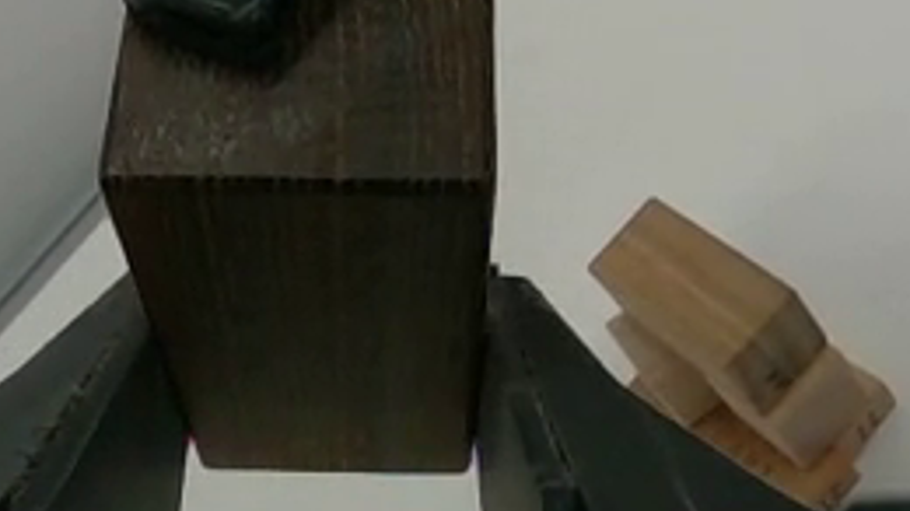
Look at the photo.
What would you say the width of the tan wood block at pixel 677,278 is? It's about 32 millimetres across.
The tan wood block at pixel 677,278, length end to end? Around 64 millimetres, longest side.
